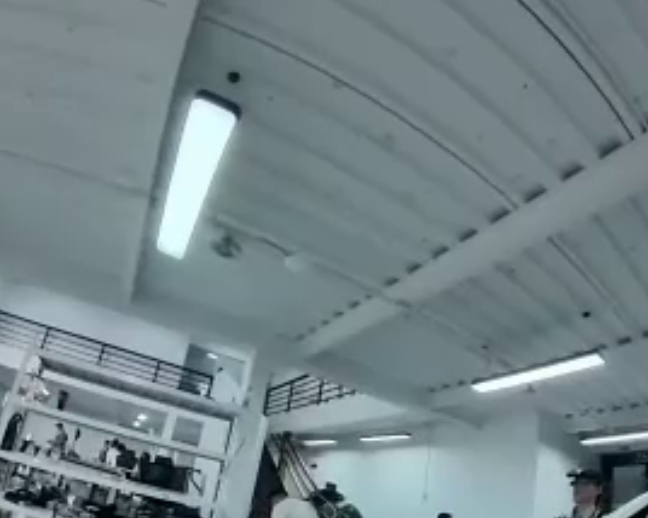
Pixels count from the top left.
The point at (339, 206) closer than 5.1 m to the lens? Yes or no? Yes.
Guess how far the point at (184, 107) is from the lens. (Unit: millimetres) 1833 mm.
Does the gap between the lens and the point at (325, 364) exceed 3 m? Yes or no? Yes.
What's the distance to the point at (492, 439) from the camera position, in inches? 177.6 in.
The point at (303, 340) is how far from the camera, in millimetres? 3949 mm.
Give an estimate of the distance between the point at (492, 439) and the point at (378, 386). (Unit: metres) 1.882 m.
